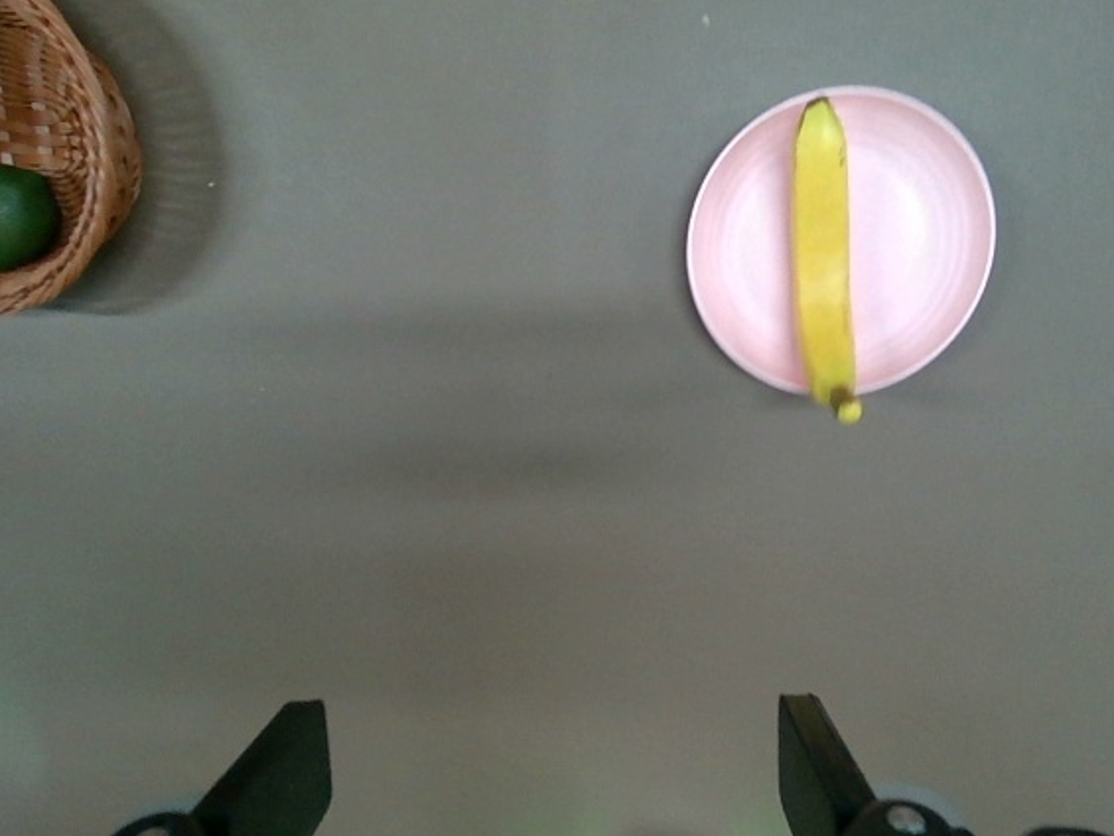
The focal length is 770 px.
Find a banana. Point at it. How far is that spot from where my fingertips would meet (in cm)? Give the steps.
Where the fingertips would meet: pixel (553, 708), depth: about 16.4 cm
Banana: pixel (821, 166), depth: about 47.1 cm
Ahead = object depth - fingertip depth = 47.1 - 16.4 = 30.7 cm
Right of the fingertips: about 14.5 cm
Down from the fingertips: about -22.4 cm
Distance = sqrt(ahead^2 + right^2 + down^2) = sqrt(30.7^2 + 14.5^2 + (-22.4)^2) = 40.7 cm
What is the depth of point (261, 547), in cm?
64.1
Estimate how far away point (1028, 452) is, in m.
0.543
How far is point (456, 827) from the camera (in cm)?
69.8
